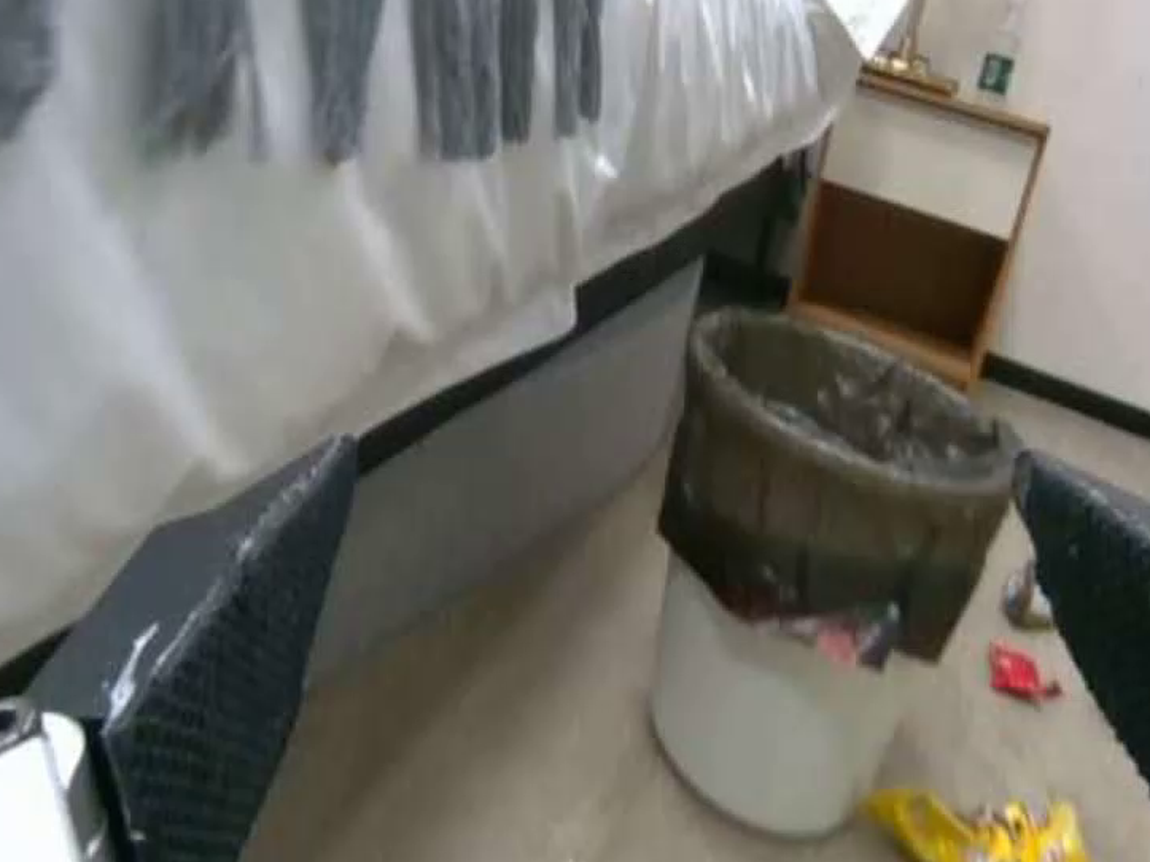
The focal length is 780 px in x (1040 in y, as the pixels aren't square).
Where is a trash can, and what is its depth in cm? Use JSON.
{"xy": [835, 498], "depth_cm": 49.2}
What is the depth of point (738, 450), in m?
0.53
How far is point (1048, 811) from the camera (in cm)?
64.0
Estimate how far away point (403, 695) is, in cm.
63.1
